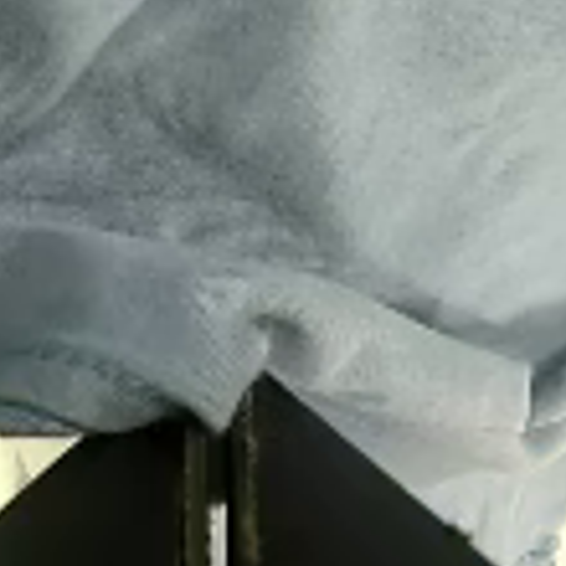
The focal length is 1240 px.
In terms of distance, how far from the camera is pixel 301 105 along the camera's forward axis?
0.184 meters

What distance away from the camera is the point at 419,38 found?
20.3 cm

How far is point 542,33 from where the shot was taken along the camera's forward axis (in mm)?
217

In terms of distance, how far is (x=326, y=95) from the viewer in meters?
0.187

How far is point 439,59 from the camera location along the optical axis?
208 millimetres

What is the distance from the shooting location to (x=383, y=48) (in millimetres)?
195

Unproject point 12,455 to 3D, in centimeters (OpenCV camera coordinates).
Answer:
(-4.6, 3.0, 21.2)

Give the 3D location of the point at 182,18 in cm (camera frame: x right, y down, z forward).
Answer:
(-1.4, -3.6, 16.8)

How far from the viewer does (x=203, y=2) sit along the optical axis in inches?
6.64

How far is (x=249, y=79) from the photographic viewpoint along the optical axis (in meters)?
0.178

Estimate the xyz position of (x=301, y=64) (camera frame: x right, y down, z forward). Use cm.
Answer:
(0.3, -3.2, 18.0)

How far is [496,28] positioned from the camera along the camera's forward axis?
210mm
